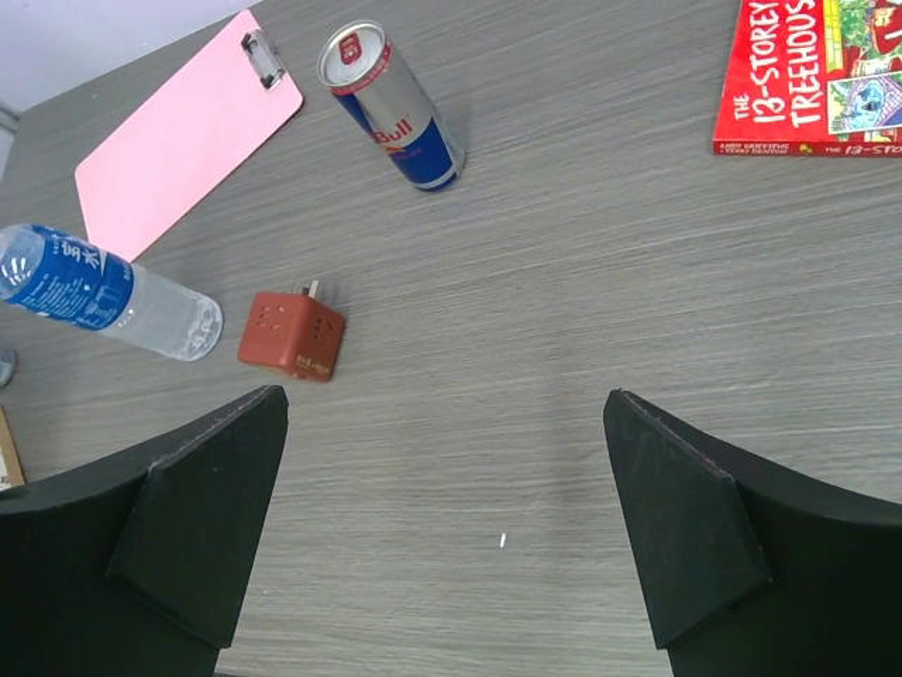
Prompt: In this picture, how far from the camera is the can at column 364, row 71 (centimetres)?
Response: Roughly 34.5 centimetres from the viewpoint.

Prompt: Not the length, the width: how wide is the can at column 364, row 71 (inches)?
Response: 1.9 inches, roughly.

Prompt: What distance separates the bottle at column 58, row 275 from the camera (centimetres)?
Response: The depth is 38.4 centimetres.

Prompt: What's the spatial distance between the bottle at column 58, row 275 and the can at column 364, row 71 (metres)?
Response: About 0.257 metres apart.

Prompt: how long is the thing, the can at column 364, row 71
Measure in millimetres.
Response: 138 millimetres.

